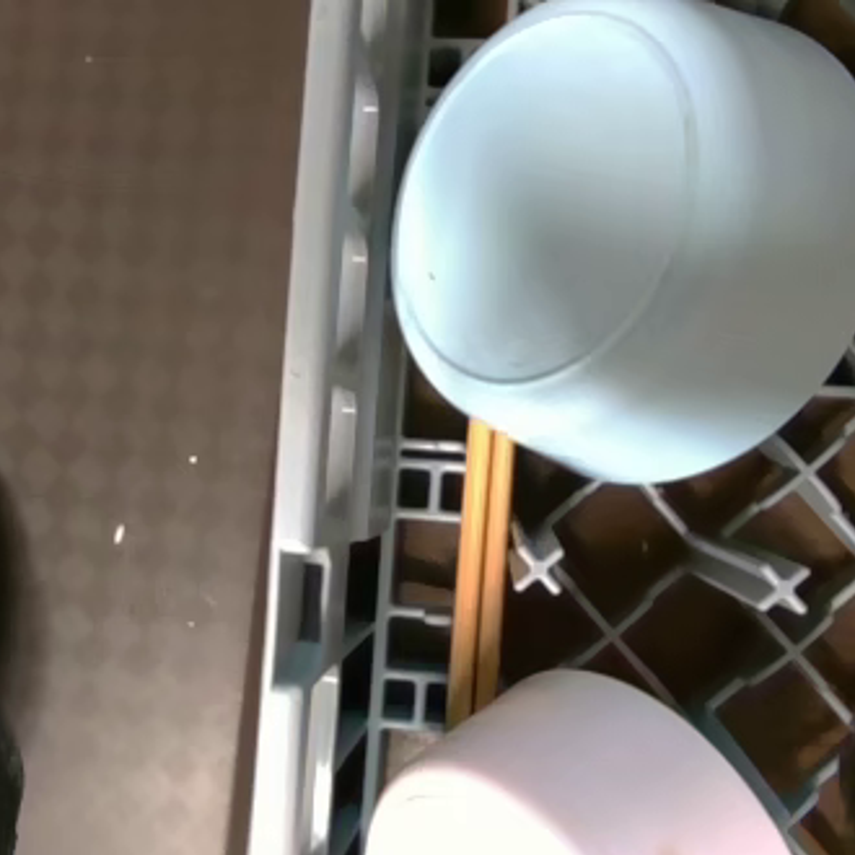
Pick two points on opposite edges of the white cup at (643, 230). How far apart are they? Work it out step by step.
True size ≈ 10.9 cm
Opposite edges: (426, 122), (850, 334)
Size in pixels = √((850 - 426)² + (334 - 122)²) = 474 px
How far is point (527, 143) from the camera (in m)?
0.184
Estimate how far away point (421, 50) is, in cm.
26.6
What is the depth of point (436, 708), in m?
0.270
